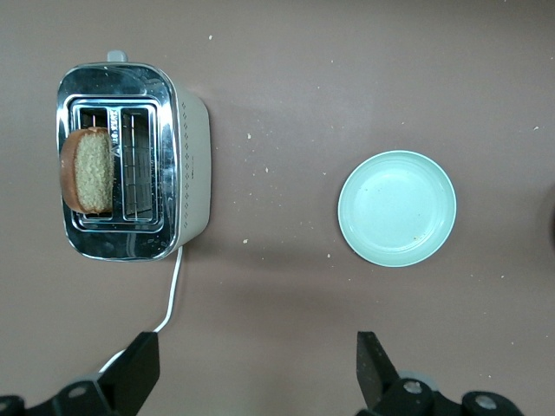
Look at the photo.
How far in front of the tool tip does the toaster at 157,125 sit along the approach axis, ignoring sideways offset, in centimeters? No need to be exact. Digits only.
25
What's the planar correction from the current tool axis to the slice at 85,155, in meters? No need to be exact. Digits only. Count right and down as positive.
[-0.22, -0.11]
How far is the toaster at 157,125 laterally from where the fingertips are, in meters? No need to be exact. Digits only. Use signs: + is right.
-0.14
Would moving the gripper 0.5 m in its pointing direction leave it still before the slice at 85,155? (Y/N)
N.
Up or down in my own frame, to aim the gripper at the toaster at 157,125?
up
